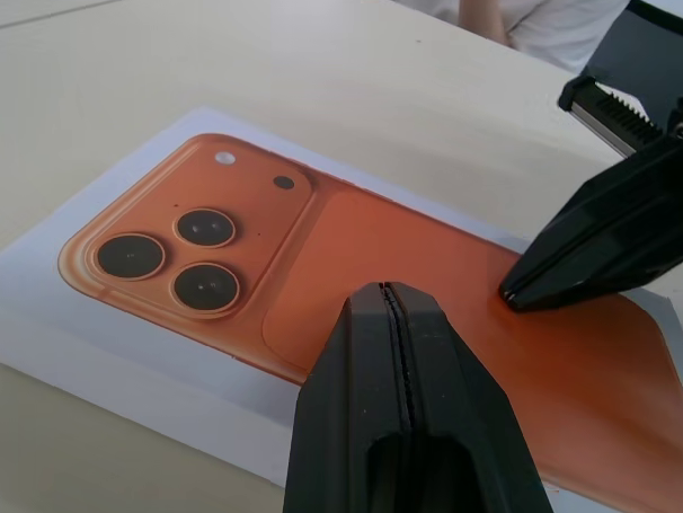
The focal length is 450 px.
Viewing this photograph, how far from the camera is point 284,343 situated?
0.10 metres

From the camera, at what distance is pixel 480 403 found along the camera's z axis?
0.06m

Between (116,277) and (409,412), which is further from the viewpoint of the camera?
(116,277)

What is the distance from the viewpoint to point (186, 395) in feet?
0.32

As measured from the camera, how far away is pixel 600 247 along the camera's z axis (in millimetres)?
118

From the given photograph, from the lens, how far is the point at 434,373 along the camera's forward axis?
64mm

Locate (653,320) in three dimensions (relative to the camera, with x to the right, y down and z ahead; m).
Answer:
(0.108, 0.022, 0.151)

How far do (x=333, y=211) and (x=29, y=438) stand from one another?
0.09m

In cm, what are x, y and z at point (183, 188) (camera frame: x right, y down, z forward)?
(-5.0, -2.1, 14.0)

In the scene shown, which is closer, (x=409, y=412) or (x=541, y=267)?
(x=409, y=412)

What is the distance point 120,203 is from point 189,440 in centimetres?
7.3

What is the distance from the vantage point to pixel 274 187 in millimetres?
139

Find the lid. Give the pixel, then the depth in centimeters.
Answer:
(50, 314), 10.4 centimeters

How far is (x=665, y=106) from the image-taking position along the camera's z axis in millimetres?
131

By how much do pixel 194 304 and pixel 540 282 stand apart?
9.2 cm

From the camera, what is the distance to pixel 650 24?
13.3cm

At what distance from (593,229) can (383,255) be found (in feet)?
0.19

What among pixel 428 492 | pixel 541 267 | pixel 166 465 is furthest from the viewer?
pixel 541 267
